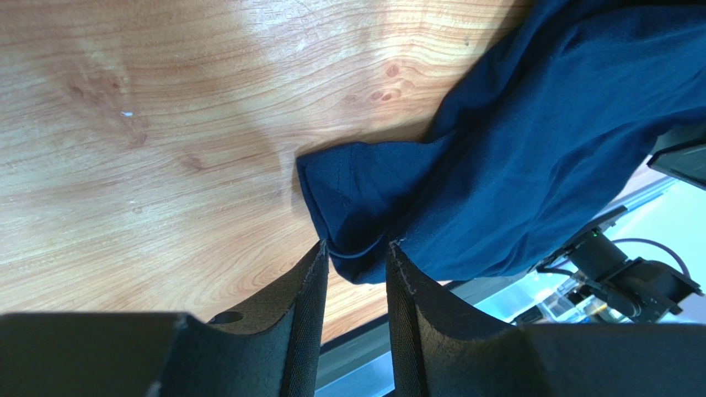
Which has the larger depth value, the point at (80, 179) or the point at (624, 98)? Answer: The point at (624, 98) is the more distant one.
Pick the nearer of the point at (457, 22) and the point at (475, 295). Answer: Looks like the point at (457, 22).
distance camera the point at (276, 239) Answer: Somewhere near 177 mm.
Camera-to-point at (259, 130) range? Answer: Approximately 124 mm.
